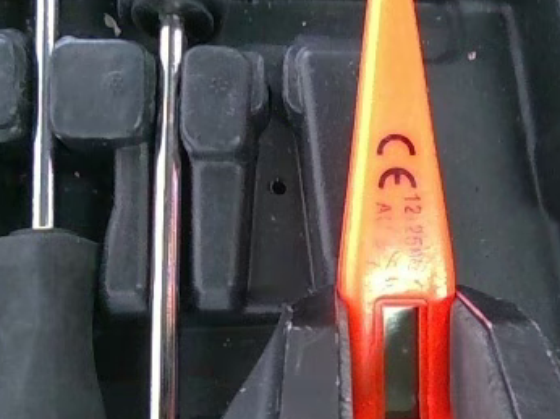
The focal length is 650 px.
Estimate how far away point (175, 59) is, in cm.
11.9
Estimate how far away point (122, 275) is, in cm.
11.3
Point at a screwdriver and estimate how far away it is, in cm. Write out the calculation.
Pixel: (395, 287)
Opposite edges: (340, 265), (451, 263)
Size in pixels = √((451 - 340)² + (265 - 263)²) = 111 px
True size ≈ 1.6 cm
Distance from the camera = focal length × true size / size in pixels = 650 × 1.6 / 111 = 9.4 cm
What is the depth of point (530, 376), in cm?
7.3
